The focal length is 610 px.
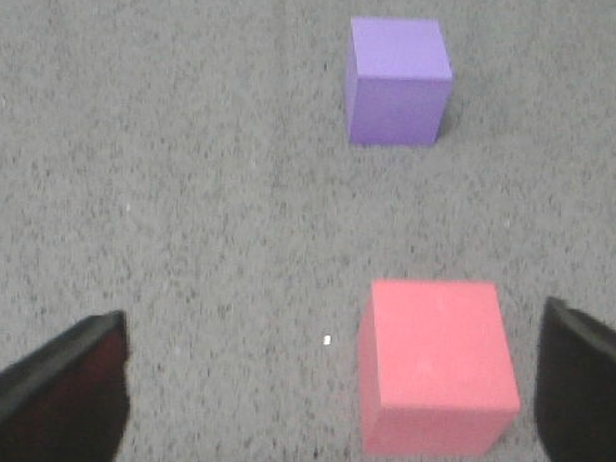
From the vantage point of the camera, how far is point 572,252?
37.8 centimetres

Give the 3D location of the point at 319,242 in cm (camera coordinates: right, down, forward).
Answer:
(0.7, 0.7, 37.5)

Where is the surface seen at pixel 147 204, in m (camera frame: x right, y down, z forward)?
(-0.100, -0.017, 0.387)

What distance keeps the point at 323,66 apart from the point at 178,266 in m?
0.208

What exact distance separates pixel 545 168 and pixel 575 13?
0.205 meters

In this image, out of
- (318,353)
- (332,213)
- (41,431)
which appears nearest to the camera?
(41,431)

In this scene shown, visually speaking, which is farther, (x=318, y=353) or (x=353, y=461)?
(x=318, y=353)

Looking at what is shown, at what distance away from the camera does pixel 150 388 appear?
1.039 feet

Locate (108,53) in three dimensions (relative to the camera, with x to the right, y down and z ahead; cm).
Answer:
(-15.3, -13.6, 47.5)

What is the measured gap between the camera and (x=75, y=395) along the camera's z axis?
87 mm

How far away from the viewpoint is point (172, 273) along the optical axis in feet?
1.173

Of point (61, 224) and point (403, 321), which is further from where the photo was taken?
point (61, 224)

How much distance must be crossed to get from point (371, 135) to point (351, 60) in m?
0.053

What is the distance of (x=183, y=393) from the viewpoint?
0.316 meters

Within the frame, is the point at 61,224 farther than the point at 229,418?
Yes

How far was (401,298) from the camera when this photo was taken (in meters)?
0.283

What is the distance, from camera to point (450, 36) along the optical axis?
50.8cm

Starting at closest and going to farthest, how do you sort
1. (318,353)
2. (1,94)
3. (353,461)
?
1. (353,461)
2. (318,353)
3. (1,94)

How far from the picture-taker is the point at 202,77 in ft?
1.521

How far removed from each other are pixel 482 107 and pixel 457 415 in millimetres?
270

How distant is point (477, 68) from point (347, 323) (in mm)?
257

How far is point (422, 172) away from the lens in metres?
0.413

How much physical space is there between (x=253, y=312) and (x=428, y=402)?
123 mm
